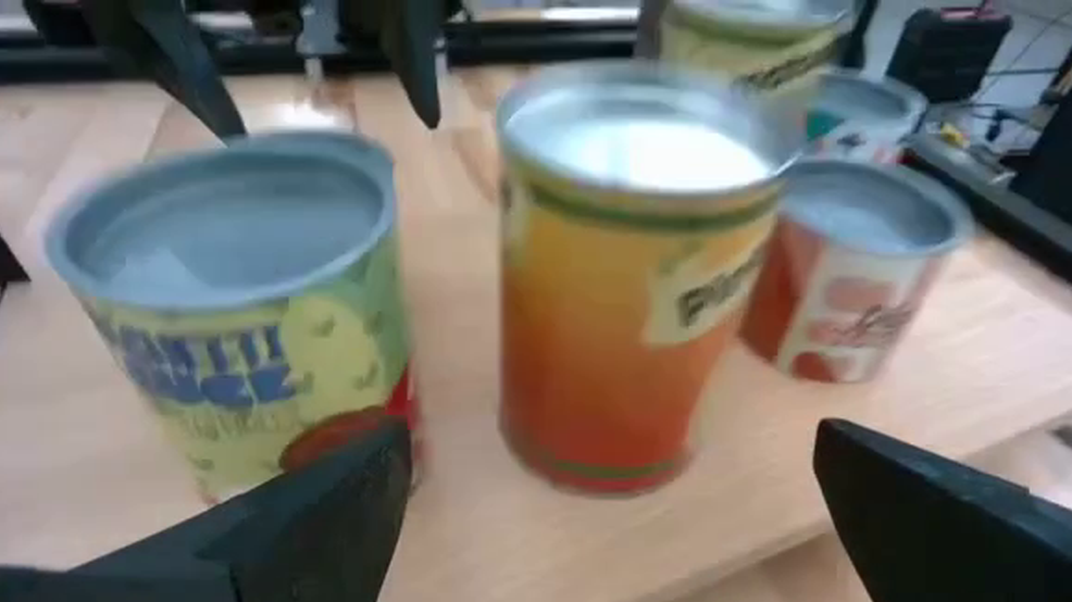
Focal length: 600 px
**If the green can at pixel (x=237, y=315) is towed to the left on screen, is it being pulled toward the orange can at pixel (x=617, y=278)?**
no

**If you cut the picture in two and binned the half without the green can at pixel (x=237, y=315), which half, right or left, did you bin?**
right

